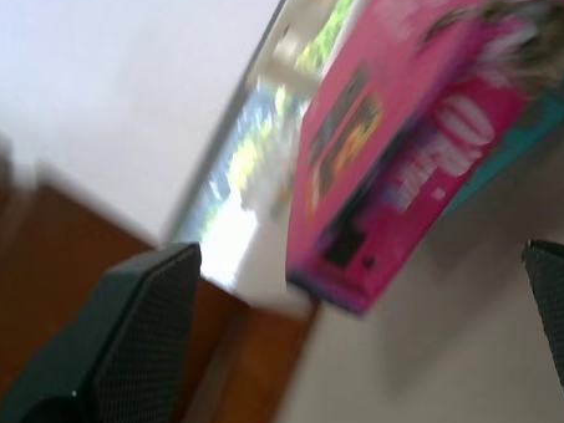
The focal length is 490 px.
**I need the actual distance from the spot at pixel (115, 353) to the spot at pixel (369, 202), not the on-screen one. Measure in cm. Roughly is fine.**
9

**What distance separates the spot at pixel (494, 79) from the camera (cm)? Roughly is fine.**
11

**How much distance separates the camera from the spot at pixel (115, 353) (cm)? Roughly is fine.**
6

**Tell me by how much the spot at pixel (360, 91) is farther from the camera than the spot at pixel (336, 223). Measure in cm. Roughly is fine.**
3

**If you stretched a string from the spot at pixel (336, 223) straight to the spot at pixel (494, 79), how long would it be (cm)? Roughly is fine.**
6

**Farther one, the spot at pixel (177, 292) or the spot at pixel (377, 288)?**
spot at pixel (377, 288)

